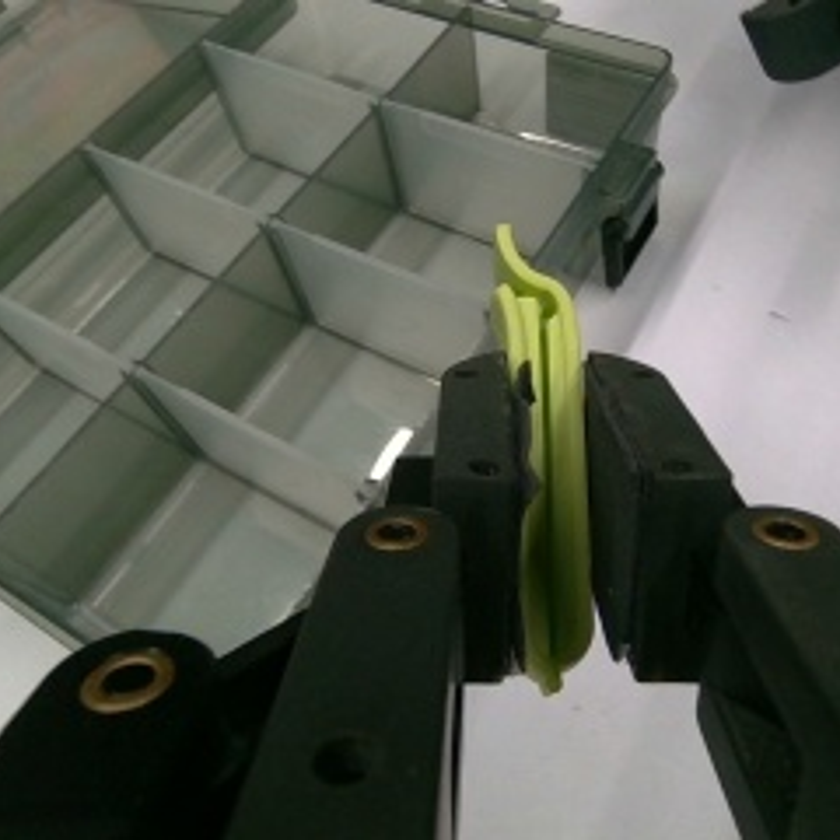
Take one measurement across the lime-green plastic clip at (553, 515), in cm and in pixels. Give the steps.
True size ≈ 5.4 cm
Edges: (529, 268), (569, 665)
Size in the image = sqrt((569 - 529)^2 + (665 - 268)^2) = 399 px
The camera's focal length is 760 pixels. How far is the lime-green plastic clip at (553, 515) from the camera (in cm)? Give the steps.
Depth = focal length * true size / size in the image = 760 * 5.4 / 399 = 10.3 cm
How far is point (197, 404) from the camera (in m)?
0.157
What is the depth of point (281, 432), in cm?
19.9
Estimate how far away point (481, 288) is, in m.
0.220
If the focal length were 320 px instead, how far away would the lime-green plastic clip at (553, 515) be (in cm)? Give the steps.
Depth = focal length * true size / size in the image = 320 * 5.4 / 399 = 4.3 cm
